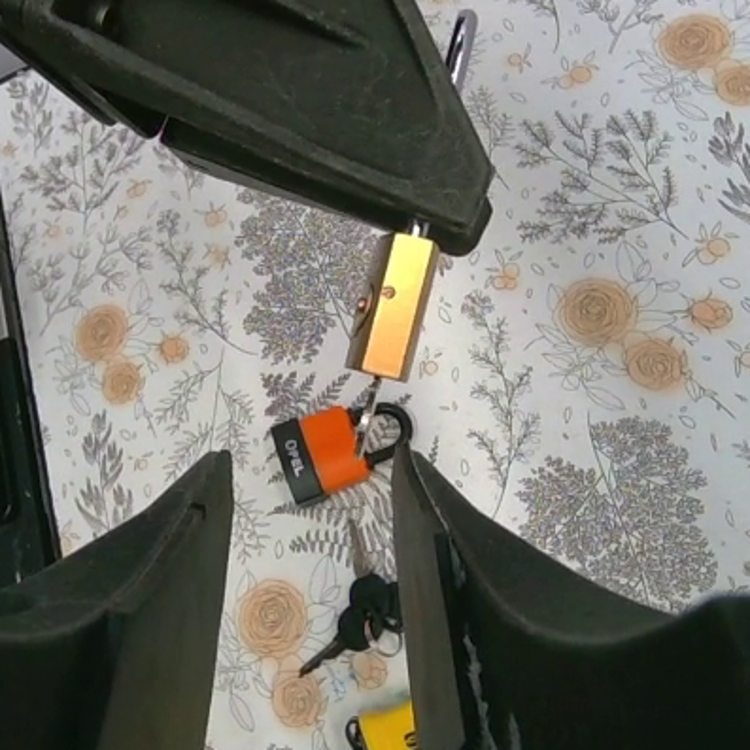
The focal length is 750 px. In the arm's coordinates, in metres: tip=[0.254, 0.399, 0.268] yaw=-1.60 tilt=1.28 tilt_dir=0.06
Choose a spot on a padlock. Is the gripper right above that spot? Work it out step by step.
Padlock: pixel (316, 446)
Spot straight below the gripper: (453, 593)
Offset right in the picture ≈ -0.064 m
Offset up in the picture ≈ 0.073 m
Picture right, in the arm's axes = (cos(yaw), sin(yaw)) = (cos(-1.60), sin(-1.60)) = (-0.029, -1.000)
Picture up, in the arm's axes = (-sin(yaw), cos(yaw)) = (1.000, -0.029)
Move = offset right · picture right + offset up · picture up = -0.064 · (-0.029, -1.000) + 0.073 · (1.000, -0.029) = (0.075, 0.062) m
New position = tip + move = (0.254, 0.399) + (0.075, 0.062) = (0.329, 0.461) m
Distance to move = √(0.075² + 0.062²) = 0.097 m
Lined up (within 0.02 m)? 0.097 ≥ 0.02, so no
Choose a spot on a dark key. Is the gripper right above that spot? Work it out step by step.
Dark key: pixel (350, 626)
Spot straight below the gripper: (453, 593)
Offset right in the picture ≈ -0.050 m
Offset up in the picture ≈ -0.015 m
Picture right, in the arm's axes = (cos(yaw), sin(yaw)) = (cos(-1.60), sin(-1.60)) = (-0.029, -1.000)
Picture up, in the arm's axes = (-sin(yaw), cos(yaw)) = (1.000, -0.029)
Move = offset right · picture right + offset up · picture up = -0.050 · (-0.029, -1.000) + (-0.015) · (1.000, -0.029) = (-0.014, 0.050) m
New position = tip + move = (0.254, 0.399) + (-0.014, 0.050) = (0.240, 0.449) m
Distance to move = √((-0.014)² + 0.050²) = 0.052 m
Lined up (within 0.02 m)? 0.052 ≥ 0.02, so no
